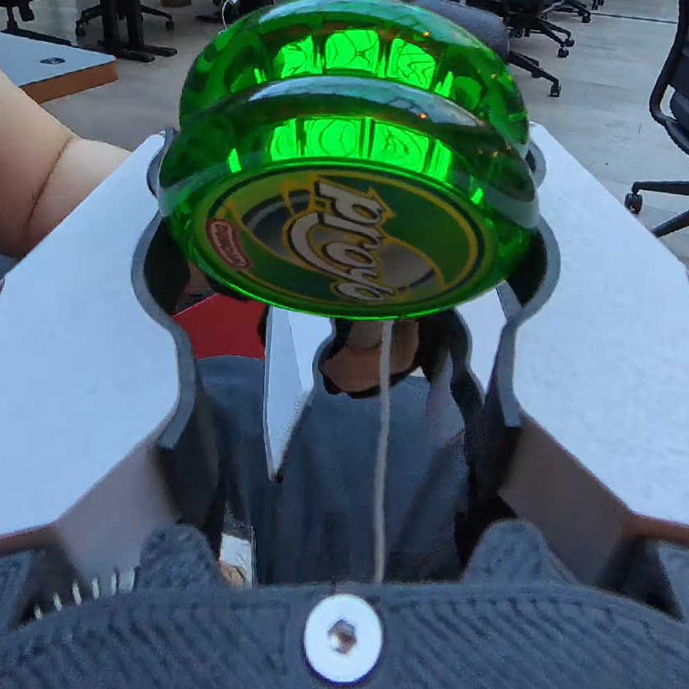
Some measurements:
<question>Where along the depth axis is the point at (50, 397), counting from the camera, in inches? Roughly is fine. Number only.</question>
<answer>3</answer>
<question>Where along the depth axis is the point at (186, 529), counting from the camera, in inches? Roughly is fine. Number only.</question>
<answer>3</answer>
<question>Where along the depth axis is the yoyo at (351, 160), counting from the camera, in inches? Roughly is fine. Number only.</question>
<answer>3</answer>
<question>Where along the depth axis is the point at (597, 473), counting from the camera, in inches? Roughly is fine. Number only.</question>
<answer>3</answer>
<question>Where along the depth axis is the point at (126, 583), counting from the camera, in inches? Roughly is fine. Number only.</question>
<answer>3</answer>
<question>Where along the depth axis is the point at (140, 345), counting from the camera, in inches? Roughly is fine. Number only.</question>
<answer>3</answer>
